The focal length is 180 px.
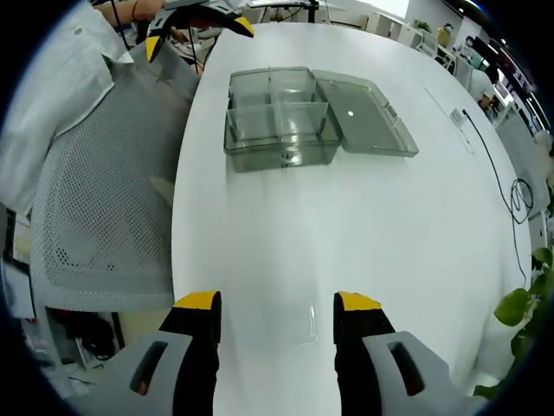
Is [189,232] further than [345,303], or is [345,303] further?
[189,232]

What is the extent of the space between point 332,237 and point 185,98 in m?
0.351

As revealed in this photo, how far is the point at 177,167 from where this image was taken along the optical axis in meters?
0.228

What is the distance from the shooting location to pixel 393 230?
0.177 meters

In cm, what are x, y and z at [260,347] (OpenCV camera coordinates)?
(-1.7, 13.3, 14.3)

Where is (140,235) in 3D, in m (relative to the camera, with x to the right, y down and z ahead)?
(-0.148, 0.026, 0.156)

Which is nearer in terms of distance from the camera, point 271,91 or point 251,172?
point 251,172

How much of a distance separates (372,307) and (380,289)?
104 mm

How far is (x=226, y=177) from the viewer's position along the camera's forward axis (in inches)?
7.98

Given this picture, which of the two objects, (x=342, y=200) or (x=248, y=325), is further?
(x=342, y=200)

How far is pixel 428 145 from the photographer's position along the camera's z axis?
0.723 ft

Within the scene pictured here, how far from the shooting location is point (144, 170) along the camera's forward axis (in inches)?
7.20

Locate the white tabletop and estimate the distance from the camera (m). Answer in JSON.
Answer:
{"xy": [286, 234], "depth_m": 0.180}

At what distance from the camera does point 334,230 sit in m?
0.180

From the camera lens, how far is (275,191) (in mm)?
195

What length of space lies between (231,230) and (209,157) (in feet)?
0.329

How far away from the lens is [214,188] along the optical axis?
19.9cm

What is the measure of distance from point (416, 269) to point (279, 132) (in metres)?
0.238
